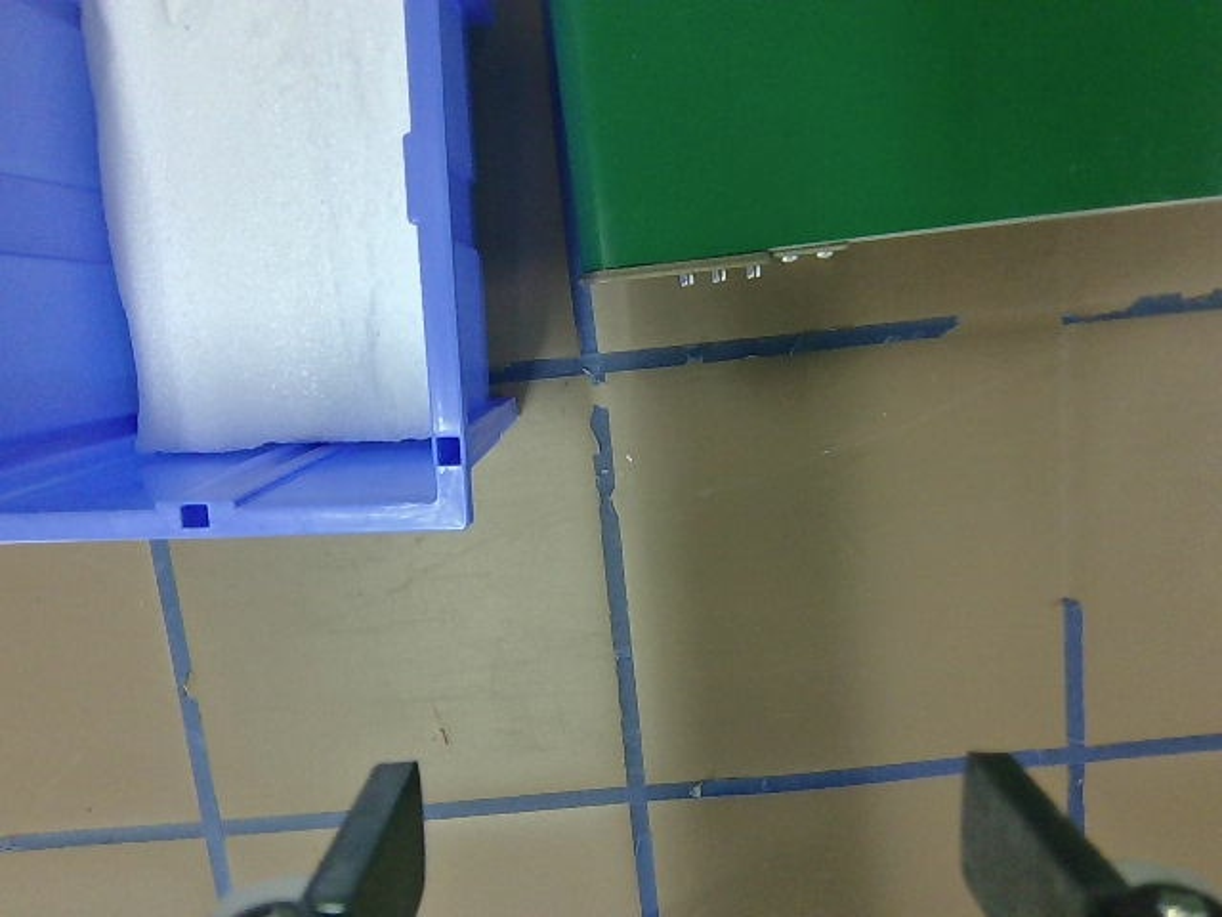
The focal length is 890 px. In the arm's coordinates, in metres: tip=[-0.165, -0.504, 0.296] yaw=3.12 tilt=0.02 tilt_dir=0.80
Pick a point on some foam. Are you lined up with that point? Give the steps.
Foam: at (256, 115)
Spot straight below the gripper: (650, 501)
Offset right in the picture: about -0.174 m
Offset up in the picture: about 0.184 m
Picture right, in the arm's axes = (cos(yaw), sin(yaw)) = (cos(3.12), sin(3.12)) = (-1.000, 0.022)
Picture up, in the arm's axes = (-sin(yaw), cos(yaw)) = (-0.022, -1.000)
Move = offset right * picture right + offset up * picture up = -0.174 * (-1.000, 0.022) + 0.184 * (-0.022, -1.000) = (0.170, -0.188) m
Goal = tip + move = (-0.165, -0.504) + (0.170, -0.188) = (0.005, -0.692) m
Distance to move = sqrt(0.170^2 + (-0.188)^2) = 0.253 m
Lined up (within 0.02 m)? 0.253 >= 0.02, so no
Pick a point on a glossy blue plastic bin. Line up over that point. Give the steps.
Glossy blue plastic bin: at (79, 482)
Spot straight below the gripper: (650, 501)
Offset right in the picture: about -0.238 m
Offset up in the picture: about 0.028 m
Picture right, in the arm's axes = (cos(yaw), sin(yaw)) = (cos(3.12), sin(3.12)) = (-1.000, 0.022)
Picture up, in the arm's axes = (-sin(yaw), cos(yaw)) = (-0.022, -1.000)
Move = offset right * picture right + offset up * picture up = -0.238 * (-1.000, 0.022) + 0.028 * (-0.022, -1.000) = (0.237, -0.033) m
Goal = tip + move = (-0.165, -0.504) + (0.237, -0.033) = (0.072, -0.537) m
Distance to move = sqrt(0.237^2 + (-0.033)^2) = 0.239 m
Lined up before the move (within 0.02 m)? 0.239 >= 0.02, so no
